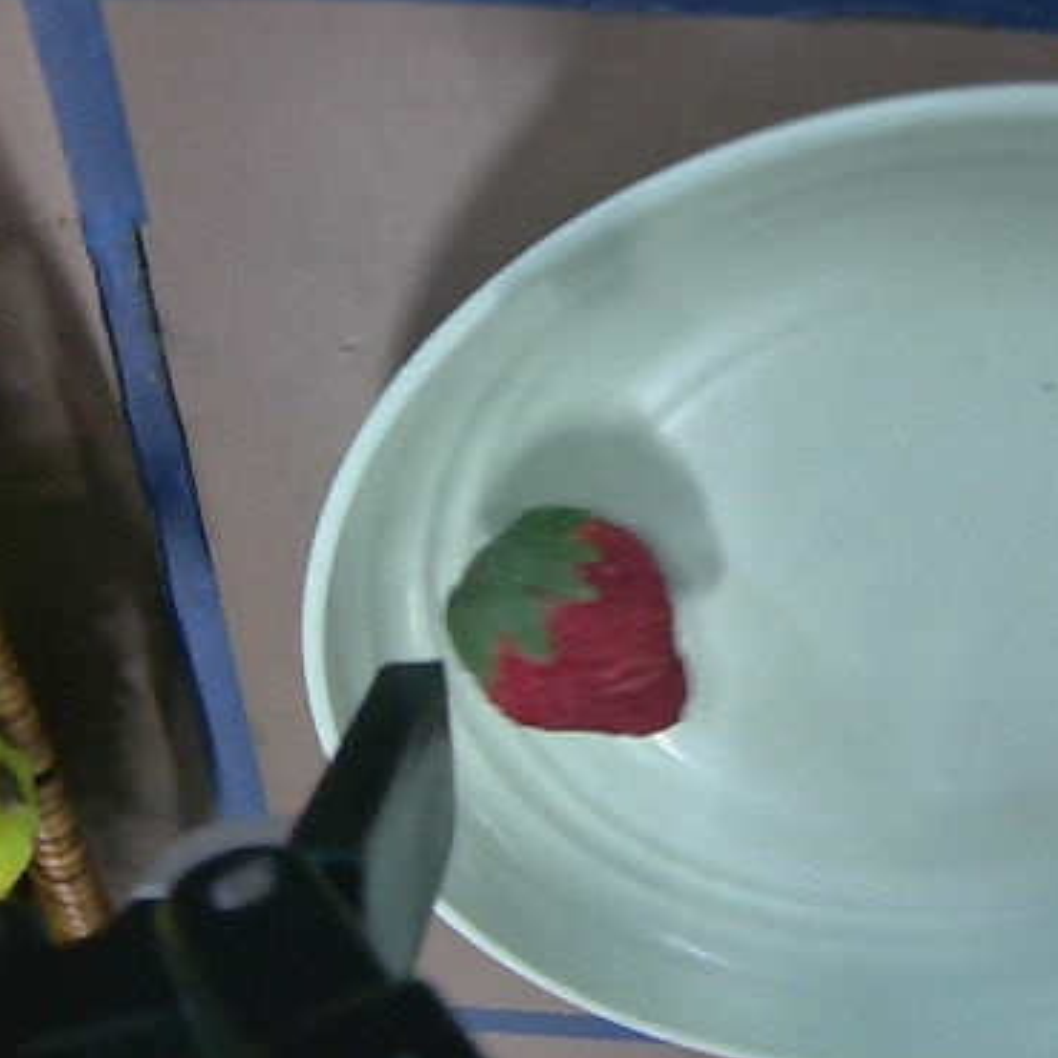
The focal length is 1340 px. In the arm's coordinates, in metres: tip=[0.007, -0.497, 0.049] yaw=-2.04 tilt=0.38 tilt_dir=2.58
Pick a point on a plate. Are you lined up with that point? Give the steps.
Plate: pixel (984, 399)
Where the gripper would land: (798, 468)
Gap right in the picture ≈ 0.026 m
Gap up in the picture ≈ 0.012 m
Picture right, in the arm's axes = (cos(yaw), sin(yaw)) = (cos(-2.04), sin(-2.04)) = (-0.452, -0.892)
Picture up, in the arm's axes = (-sin(yaw), cos(yaw)) = (0.892, -0.452)
Move = gap right × picture right + gap up × picture up = 0.026 × (-0.452, -0.892) + 0.012 × (0.892, -0.452) = (-0.001, -0.029) m
Target = tip + move = (0.007, -0.497) + (-0.001, -0.029) = (0.006, -0.526) m
Length of the move = √((-0.001)² + (-0.029)²) = 0.029 m
Lined up (within 0.02 m)? 0.029 ≥ 0.02, so no
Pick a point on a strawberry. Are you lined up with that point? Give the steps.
Strawberry: pixel (557, 615)
Where the gripper would land: (798, 468)
Gap right in the picture ≈ -0.036 m
Gap up in the picture ≈ -0.016 m
Picture right, in the arm's axes = (cos(yaw), sin(yaw)) = (cos(-2.04), sin(-2.04)) = (-0.452, -0.892)
Picture up, in the arm's axes = (-sin(yaw), cos(yaw)) = (0.892, -0.452)
Move = gap right × picture right + gap up × picture up = -0.036 × (-0.452, -0.892) + (-0.016) × (0.892, -0.452) = (0.002, 0.039) m
Target = tip + move = (0.007, -0.497) + (0.002, 0.039) = (0.009, -0.458) m
Length of the move = √(0.002² + 0.039²) = 0.039 m
Lined up (within 0.02 m)? 0.039 ≥ 0.02, so no
